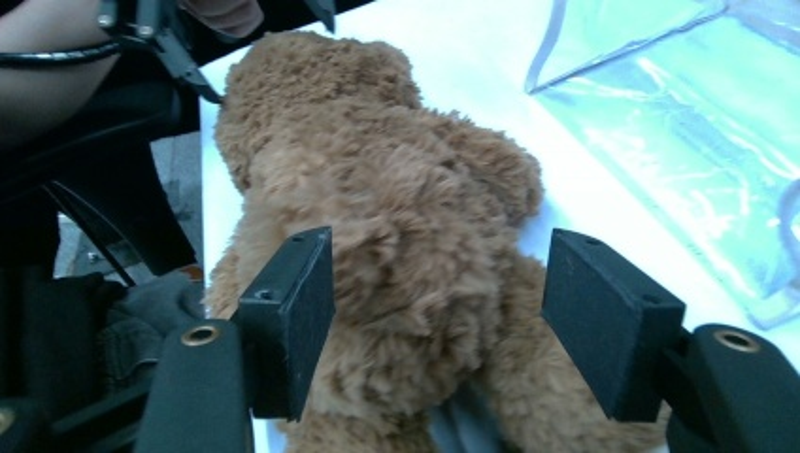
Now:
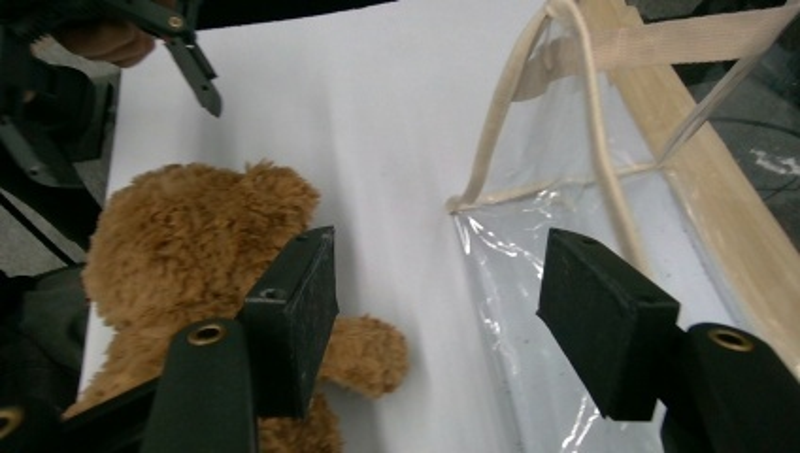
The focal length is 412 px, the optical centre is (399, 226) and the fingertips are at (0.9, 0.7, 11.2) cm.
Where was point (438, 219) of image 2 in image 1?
[519, 97]
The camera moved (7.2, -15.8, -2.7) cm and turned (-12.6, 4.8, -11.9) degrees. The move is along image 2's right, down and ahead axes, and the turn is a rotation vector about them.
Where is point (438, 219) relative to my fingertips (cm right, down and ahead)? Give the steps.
Match in image 1: (519, 97)
Lens distortion: small
With the camera's turn undone = (519, 97) rotated by (12.6, -4.8, 11.9) degrees = (527, 21)
Shift in y = 21 - 219 = -198 px
Pixels from centre = 21 - 226 = -205 px
Depth = (focal length * move down - pixels from centre * move ahead) / shift = (412 * (-15.8) - (-205) * (-2.7)) / (-198) = (-6509.6 - 553.5) / (-198) = -7063.1 / (-198) = 35.7 cm
Right of the camera = (x - centre x) * depth / focal length = (438 - 399) * 35.7 / 412 = 3.4 cm
Down from the camera = (y - centre y) * depth / focal length = (219 - 226) * 35.7 / 412 = -0.6 cm
Offset = (right, down, depth) - fingertips = (3.4, -0.6, 35.7) - (0.9, 0.7, 11.2) = (2.5, -1.3, 24.5) cm
Between the fingers? no
